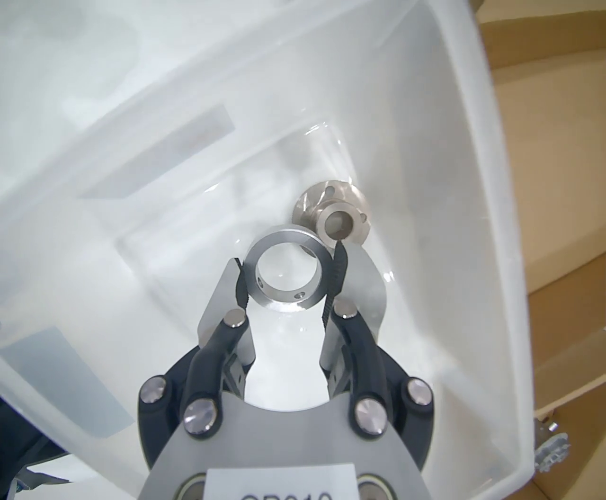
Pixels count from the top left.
[INFO] the flanged bushing near [340, 223] distance from viewpoint (inches): 6.7
[INFO] point [384, 127] distance from viewpoint (inches): 6.2
[INFO] point [348, 133] distance from viewpoint (inches): 6.2
[INFO] point [156, 98] distance from viewpoint (inches): 5.5
[INFO] point [337, 311] distance from viewpoint (inches): 3.4
